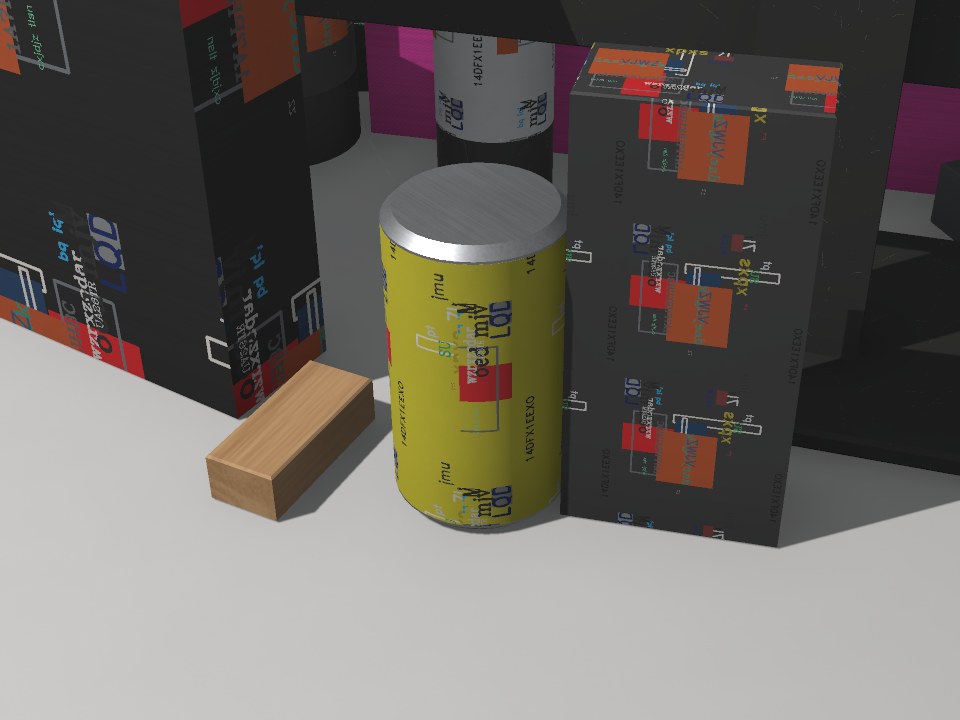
depth from camera for the box near (690, 283)
Answer: 468 mm
Please report the distance between the lens and the can near (476, 341).
Answer: 480 mm
The block near (291, 440) or point (67, 338): which one is nearer the camera?
Answer: the block near (291, 440)
What's the depth to point (446, 431)?
Answer: 504 mm
Could you work out the distance between the block near (291, 440) and the can near (476, 341)?
Answer: 102 mm
Does the camera see point (837, 169) from a shorter distance than point (470, 717)? Yes or no?
Answer: no
